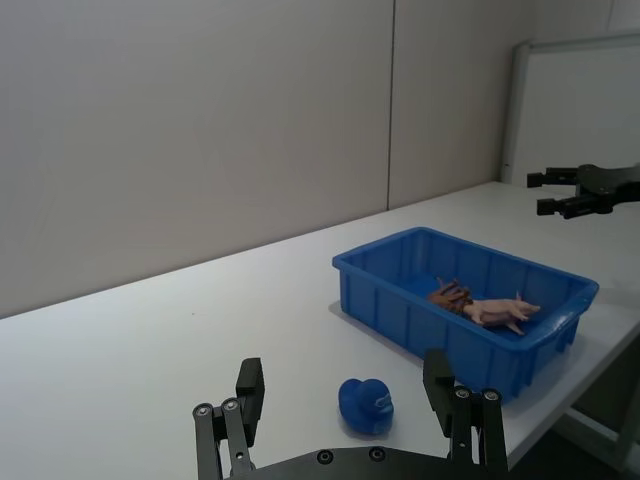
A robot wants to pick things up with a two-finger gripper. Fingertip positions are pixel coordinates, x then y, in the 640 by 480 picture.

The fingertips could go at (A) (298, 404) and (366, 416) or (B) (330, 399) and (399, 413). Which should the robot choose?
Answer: B

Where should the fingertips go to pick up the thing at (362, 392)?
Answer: [[331, 411], [396, 408]]

